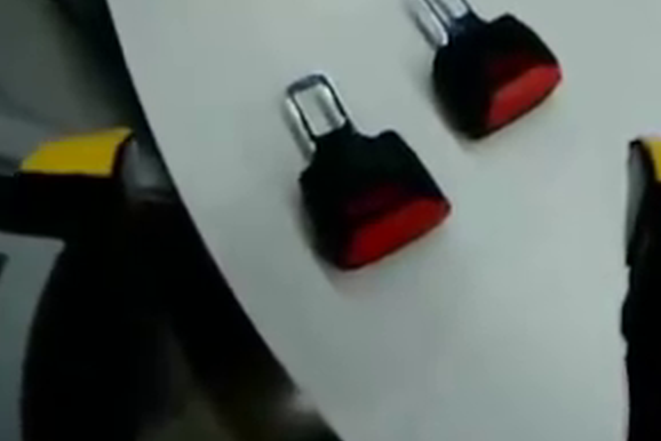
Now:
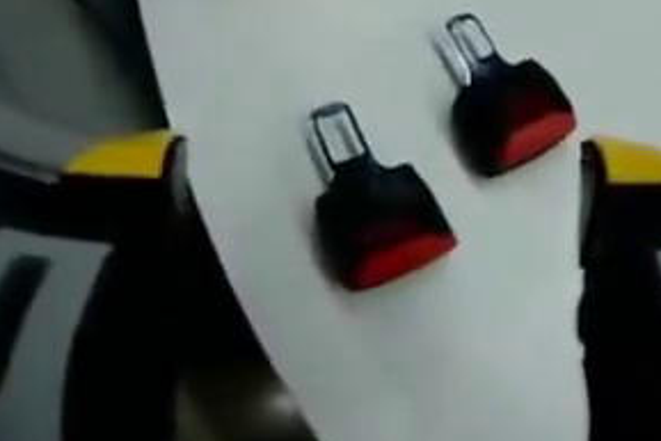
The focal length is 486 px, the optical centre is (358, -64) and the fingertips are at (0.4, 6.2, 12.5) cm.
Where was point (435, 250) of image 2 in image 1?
[428, 219]
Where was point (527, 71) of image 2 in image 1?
[504, 27]
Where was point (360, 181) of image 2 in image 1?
[343, 153]
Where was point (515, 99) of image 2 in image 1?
[495, 57]
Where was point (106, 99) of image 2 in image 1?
[80, 88]
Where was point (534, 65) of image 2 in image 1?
[511, 20]
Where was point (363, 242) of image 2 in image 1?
[351, 216]
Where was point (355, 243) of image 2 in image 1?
[343, 218]
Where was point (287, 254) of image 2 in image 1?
[276, 236]
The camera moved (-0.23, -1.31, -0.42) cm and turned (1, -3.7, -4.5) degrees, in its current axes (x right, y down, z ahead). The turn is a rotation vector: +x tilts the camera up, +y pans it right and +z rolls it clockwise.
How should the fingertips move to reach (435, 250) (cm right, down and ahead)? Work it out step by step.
Match in image 1: (428, 219)
Lens distortion: too large to triangulate
Depth ≈ 16.9 cm
Right of the camera ≈ 3.2 cm
Down from the camera ≈ 13.0 cm
Offset = (right, down, depth) − fingertips = (3.2, 13.0, 16.9) − (0.4, 6.2, 12.5) = (2.8, 6.8, 4.4) cm
Would closing now pinch that exact spot? no
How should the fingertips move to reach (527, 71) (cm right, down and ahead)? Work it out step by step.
Match in image 1: (504, 27)
Lens distortion: too large to triangulate
Depth ≈ 22.3 cm
Right of the camera ≈ 8.3 cm
Down from the camera ≈ 6.7 cm
Offset = (right, down, depth) − fingertips = (8.3, 6.7, 22.3) − (0.4, 6.2, 12.5) = (7.9, 0.5, 9.8) cm
Would closing now pinch that exact spot? no
